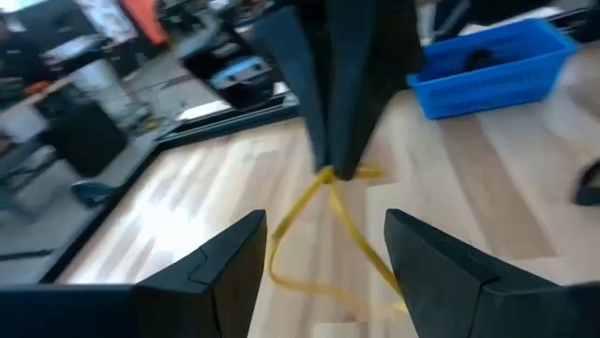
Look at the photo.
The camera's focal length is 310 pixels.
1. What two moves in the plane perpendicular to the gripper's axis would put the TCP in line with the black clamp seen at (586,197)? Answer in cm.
20.1 centimeters to the right; 3.9 centimeters down
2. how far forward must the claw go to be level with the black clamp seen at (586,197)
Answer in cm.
10.8 centimeters
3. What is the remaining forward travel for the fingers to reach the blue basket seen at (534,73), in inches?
9.0 inches
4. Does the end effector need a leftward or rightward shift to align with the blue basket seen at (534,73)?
right
